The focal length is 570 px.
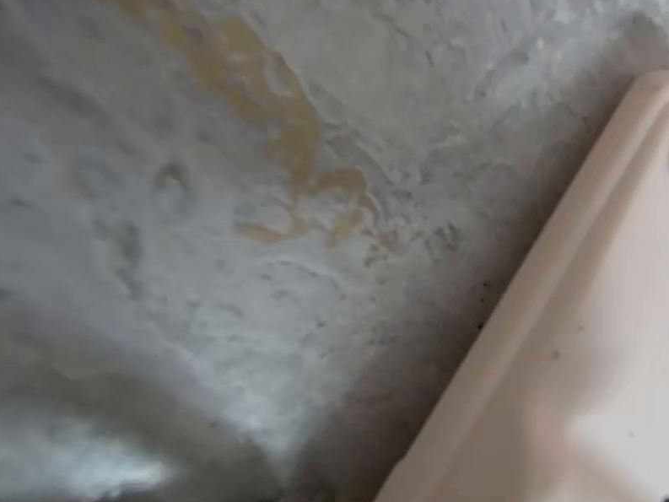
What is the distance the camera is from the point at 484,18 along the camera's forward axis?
93mm

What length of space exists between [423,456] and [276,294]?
0.138ft

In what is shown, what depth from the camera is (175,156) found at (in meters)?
0.08

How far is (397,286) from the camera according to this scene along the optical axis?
0.10m

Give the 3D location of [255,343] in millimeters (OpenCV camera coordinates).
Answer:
(-11, 14, 98)

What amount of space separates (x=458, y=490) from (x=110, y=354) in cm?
6.3

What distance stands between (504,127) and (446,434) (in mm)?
56

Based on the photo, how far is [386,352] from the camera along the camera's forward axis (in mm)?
108

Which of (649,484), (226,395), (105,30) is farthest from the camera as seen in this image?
(649,484)

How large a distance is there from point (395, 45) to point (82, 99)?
4.3cm

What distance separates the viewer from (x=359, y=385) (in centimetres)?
10.8

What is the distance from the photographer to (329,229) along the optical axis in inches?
3.77

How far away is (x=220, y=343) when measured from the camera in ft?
0.31

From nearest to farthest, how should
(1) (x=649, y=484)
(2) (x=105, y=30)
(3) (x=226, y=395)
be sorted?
(2) (x=105, y=30)
(3) (x=226, y=395)
(1) (x=649, y=484)

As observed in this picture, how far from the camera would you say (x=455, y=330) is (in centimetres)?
11.3

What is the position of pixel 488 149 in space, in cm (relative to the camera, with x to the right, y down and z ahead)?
(2.9, -1.8, 10.2)

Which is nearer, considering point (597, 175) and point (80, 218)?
point (80, 218)

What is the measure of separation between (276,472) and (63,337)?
4.2cm

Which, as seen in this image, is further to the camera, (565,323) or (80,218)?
(565,323)

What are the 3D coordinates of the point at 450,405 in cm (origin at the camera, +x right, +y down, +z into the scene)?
(2.3, 2.8, 11.0)

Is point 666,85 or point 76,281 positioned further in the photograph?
point 666,85

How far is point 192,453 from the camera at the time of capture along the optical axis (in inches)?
3.94
